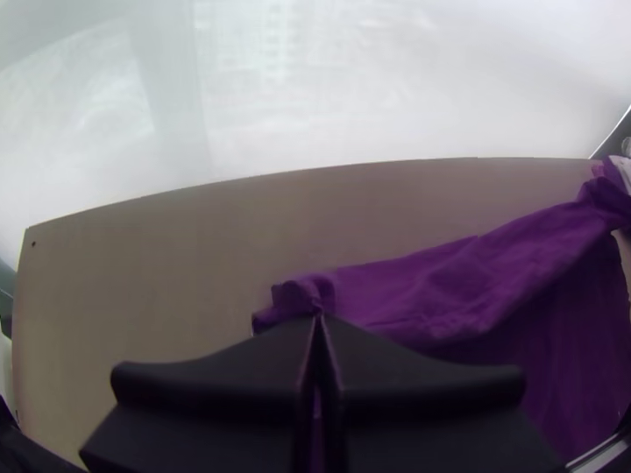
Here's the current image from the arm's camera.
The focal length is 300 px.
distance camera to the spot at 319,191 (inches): 12
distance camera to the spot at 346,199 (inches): 12
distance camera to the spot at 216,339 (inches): 9
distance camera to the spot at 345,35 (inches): 15
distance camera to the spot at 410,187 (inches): 13
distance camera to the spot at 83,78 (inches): 11
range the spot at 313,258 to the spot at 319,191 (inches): 3
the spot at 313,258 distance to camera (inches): 10
